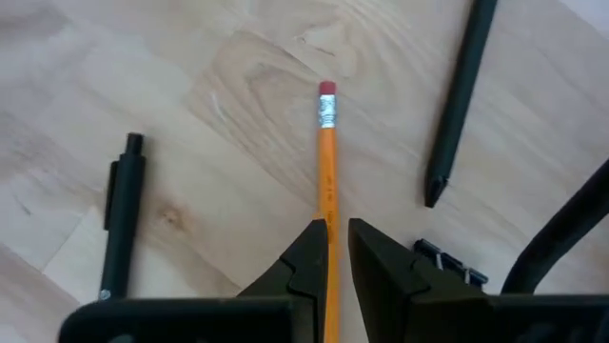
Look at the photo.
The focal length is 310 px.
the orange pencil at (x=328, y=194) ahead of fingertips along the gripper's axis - 25 mm
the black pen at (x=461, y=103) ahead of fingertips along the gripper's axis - 36 mm
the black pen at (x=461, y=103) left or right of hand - right
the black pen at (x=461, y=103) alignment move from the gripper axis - right 55 mm, up 39 mm
